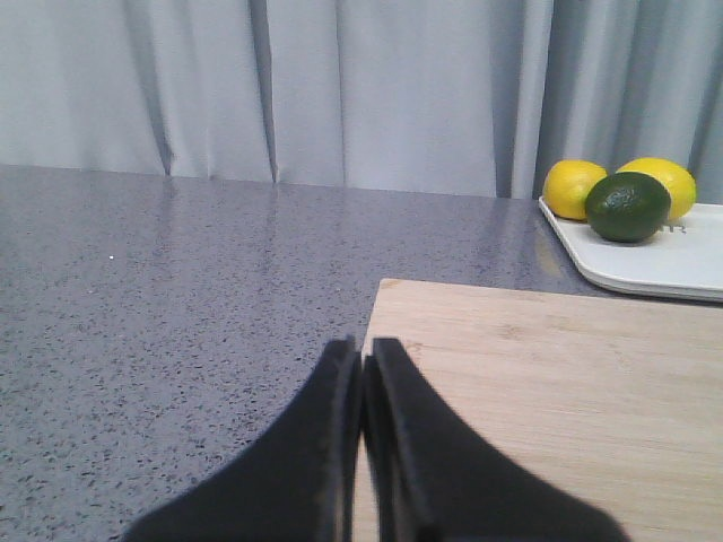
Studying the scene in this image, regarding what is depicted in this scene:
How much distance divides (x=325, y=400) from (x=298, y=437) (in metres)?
0.01

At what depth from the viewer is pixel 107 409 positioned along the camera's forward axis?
261 millimetres

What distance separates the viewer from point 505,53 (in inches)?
25.33

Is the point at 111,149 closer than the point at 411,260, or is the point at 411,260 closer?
the point at 411,260

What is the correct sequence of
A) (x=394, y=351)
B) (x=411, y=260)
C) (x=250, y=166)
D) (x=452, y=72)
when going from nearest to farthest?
(x=394, y=351), (x=411, y=260), (x=452, y=72), (x=250, y=166)

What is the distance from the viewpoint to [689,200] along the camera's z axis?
22.19 inches

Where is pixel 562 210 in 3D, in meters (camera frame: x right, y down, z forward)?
(0.208, -0.037, 0.579)

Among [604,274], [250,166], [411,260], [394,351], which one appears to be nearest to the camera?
[394,351]

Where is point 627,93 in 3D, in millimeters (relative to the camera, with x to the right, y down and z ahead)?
(330, -190, 694)

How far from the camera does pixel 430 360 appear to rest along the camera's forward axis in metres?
0.28

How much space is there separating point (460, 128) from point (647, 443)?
1.602ft

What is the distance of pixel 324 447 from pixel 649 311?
1.096ft

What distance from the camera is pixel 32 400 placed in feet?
0.87

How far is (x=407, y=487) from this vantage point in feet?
0.22

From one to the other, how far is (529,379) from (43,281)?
333 millimetres

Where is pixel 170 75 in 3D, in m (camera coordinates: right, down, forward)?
(-0.230, -0.205, 0.667)

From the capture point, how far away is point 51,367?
292mm

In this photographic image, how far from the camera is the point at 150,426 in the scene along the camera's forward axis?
251 mm

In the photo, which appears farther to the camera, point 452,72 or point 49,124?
point 49,124

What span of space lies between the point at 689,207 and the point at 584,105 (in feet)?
0.57

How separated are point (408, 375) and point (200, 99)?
0.64 metres

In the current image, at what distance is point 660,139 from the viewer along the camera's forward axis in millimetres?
671

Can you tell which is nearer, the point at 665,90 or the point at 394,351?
the point at 394,351
